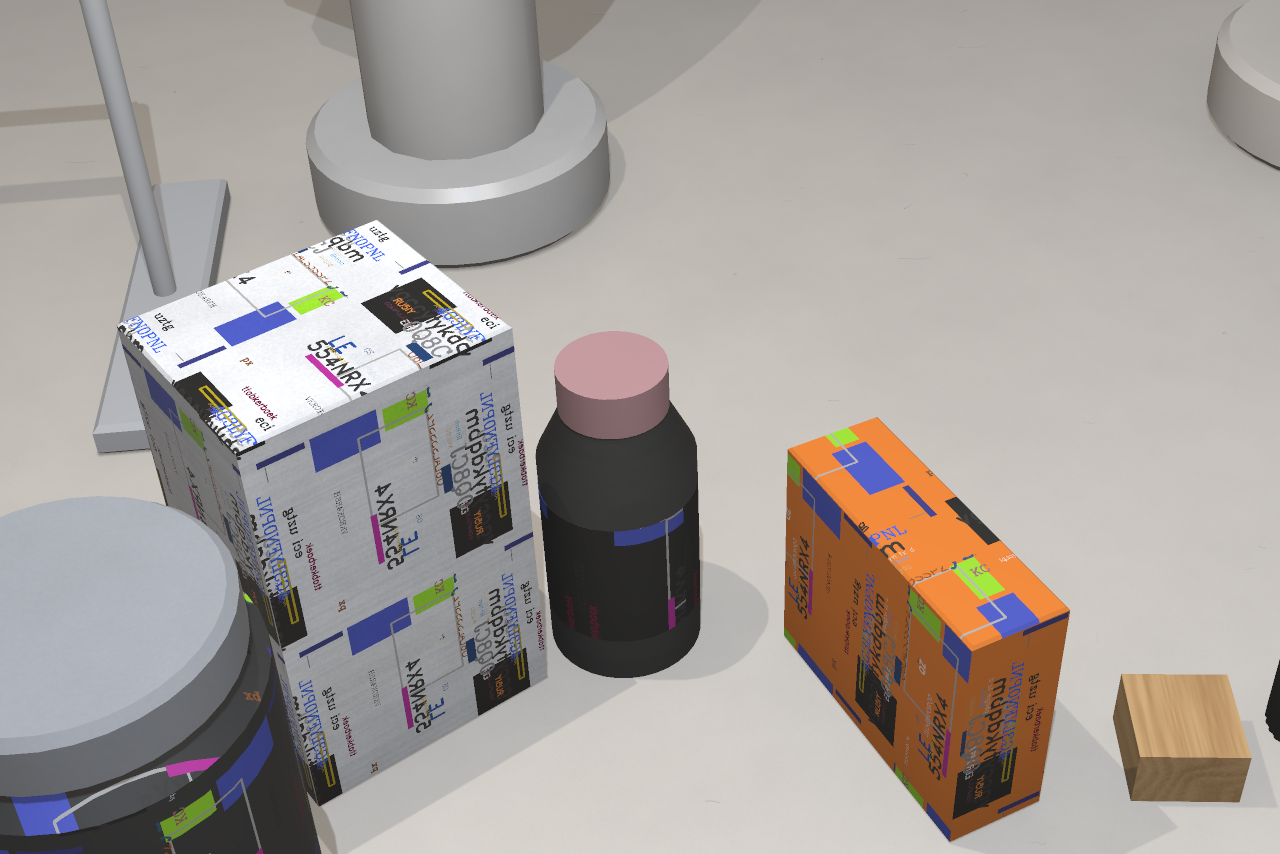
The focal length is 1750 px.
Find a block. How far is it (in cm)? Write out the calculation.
Position in the image: (1180, 738)
Endpoints: (1117, 738), (1245, 738)
Size in the image = 1245 - 1117 = 128 px
Physical size ≈ 3.2 cm
Distance from the camera = focal length × physical size / size in the image = 1750 × 3.2 / 128 = 43.8 cm
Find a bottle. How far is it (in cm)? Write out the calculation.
Position in the image: (619, 509)
Endpoints: (540, 507), (698, 501)
Size in the image = √((698 - 540)² + (507 - 501)²) = 158 px
Physical size ≈ 4.3 cm
Distance from the camera = focal length × physical size / size in the image = 1750 × 4.3 / 158 = 47.6 cm
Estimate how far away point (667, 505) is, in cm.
46.7
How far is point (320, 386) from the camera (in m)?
0.408
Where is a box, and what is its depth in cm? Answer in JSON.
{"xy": [355, 488], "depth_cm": 41.9}
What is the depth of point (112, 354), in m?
0.616
